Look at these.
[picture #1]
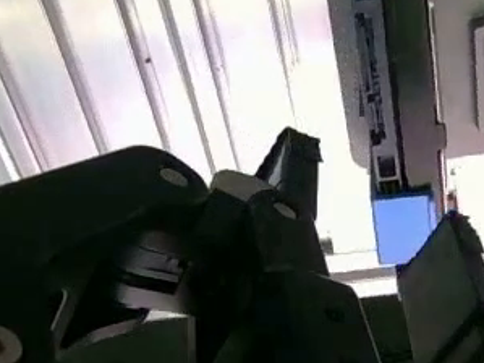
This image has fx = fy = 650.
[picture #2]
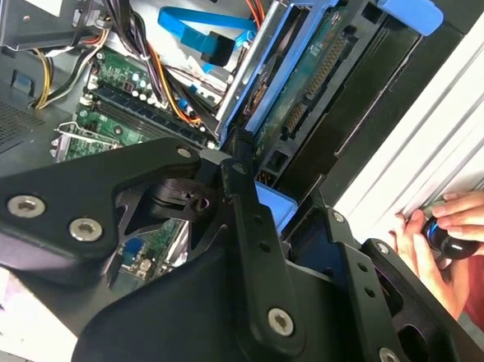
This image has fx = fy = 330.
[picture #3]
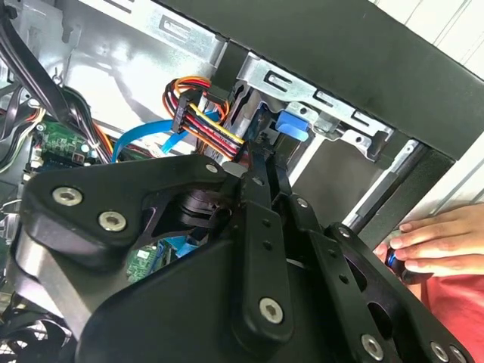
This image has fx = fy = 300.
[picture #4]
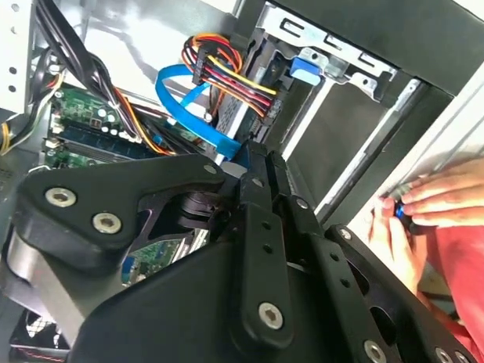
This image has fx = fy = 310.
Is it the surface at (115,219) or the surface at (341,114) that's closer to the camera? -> The surface at (115,219)
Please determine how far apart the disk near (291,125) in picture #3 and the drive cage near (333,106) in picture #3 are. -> 0.9 inches
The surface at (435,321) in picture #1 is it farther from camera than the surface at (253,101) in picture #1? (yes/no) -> No
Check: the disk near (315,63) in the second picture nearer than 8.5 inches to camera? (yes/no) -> Yes
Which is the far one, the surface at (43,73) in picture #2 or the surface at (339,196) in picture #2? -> The surface at (43,73) in picture #2
